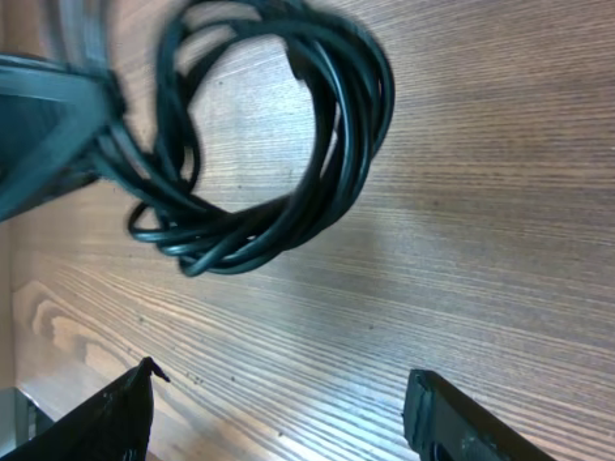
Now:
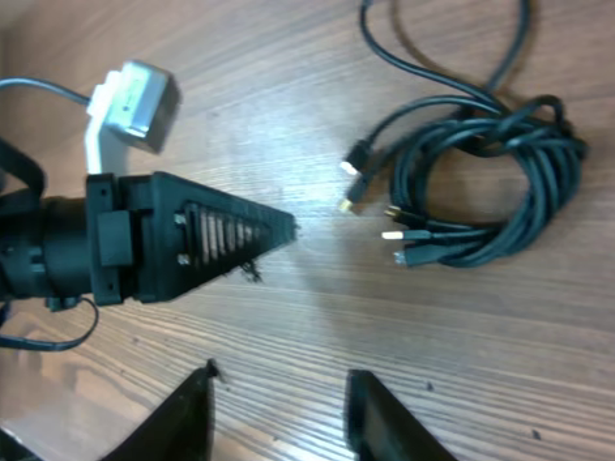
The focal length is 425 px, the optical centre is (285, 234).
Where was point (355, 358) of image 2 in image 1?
[366, 361]
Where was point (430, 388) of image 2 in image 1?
hidden
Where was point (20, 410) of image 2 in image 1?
[35, 375]
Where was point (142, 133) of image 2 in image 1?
moved
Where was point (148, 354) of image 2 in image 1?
[153, 335]
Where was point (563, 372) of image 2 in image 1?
[605, 404]
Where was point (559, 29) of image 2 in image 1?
out of view
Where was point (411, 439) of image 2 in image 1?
on the gripper
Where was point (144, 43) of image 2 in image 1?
out of view
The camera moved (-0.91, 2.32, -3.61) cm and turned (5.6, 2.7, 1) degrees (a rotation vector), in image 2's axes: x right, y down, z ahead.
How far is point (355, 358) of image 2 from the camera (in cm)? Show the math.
In image 1: (366, 361)
Lens distortion: small
With the camera's turn undone = (366, 361) rotated by (-5.6, -2.7, -1) degrees = (350, 405)
Parallax in y = 405 - 358 = 47 px
Pixels from centre = 405 - 234 = 171 px
Depth = (focal length · move down - pixels from centre · move ahead) / parallax = (425 · 2.32 - 171 · (-3.61)) / 47 = (986 - (-617.31)) / 47 = 1603.31 / 47 = 34.1 cm
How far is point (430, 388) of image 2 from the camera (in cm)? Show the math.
In image 1: hidden, so can't triangulate
Depth ≈ 30.3 cm
